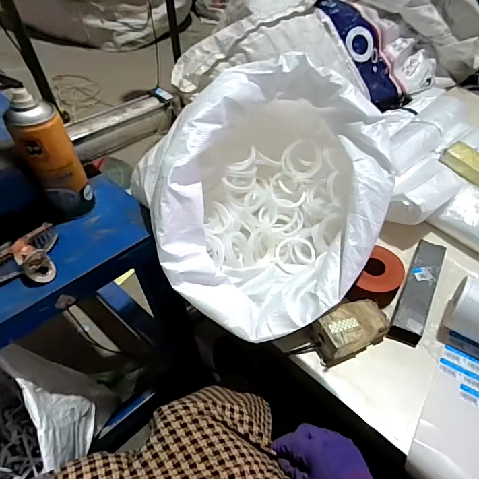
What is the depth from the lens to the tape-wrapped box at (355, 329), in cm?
56.3
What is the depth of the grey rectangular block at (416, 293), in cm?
62.7
